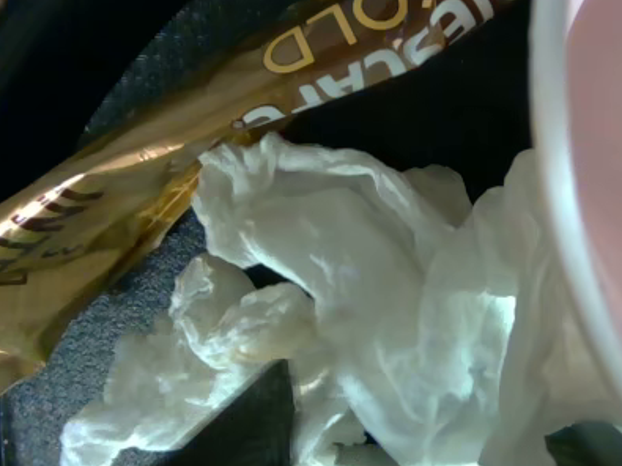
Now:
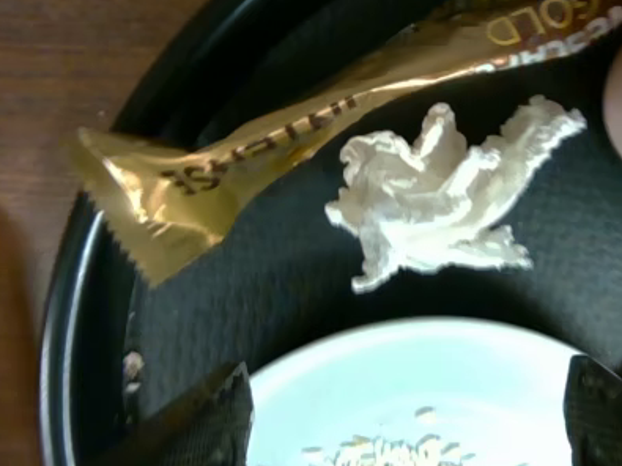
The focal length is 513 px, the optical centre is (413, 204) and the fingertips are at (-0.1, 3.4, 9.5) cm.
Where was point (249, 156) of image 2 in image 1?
out of view
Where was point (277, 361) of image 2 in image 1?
out of view
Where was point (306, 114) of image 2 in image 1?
[9, 216]
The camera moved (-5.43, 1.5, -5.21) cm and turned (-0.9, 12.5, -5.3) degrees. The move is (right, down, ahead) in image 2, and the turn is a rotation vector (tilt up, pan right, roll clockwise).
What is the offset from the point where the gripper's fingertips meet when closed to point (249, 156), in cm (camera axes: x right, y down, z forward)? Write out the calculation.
In image 1: out of view, so can't triangulate
Depth by eye ≈ 12.0 cm
Right of the camera = (x - centre x) * depth / focal length = (249 - 413) * 12.0 / 513 = -3.8 cm
Down from the camera = (y - centre y) * depth / focal length = (156 - 204) * 12.0 / 513 = -1.1 cm
From the fingertips = (right, down, depth) - fingertips = (-3.8, -1.1, 12.0) - (-0.1, 3.4, 9.5) = (-3.7, -4.5, 2.5) cm
Between the fingers? no
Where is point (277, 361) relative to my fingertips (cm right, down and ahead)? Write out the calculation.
In image 1: out of view, so can't triangulate
Depth by eye ≈ 15.7 cm
Right of the camera = (x - centre x) * depth / focal length = (277 - 413) * 15.7 / 513 = -4.2 cm
Down from the camera = (y - centre y) * depth / focal length = (361 - 204) * 15.7 / 513 = 4.8 cm
From the fingertips = (right, down, depth) - fingertips = (-4.2, 4.8, 15.7) - (-0.1, 3.4, 9.5) = (-4.1, 1.4, 6.2) cm
Between the fingers? no
